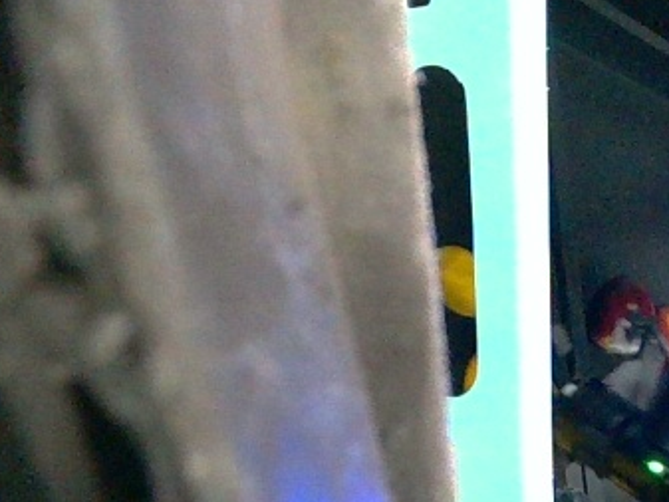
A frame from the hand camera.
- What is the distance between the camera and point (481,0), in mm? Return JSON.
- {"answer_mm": 235}
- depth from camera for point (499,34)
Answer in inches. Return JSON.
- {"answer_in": 9.1}
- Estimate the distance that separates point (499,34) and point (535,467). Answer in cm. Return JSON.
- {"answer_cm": 12.8}
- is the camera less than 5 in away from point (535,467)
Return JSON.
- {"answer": false}
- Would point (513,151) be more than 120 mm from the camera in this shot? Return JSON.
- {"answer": true}
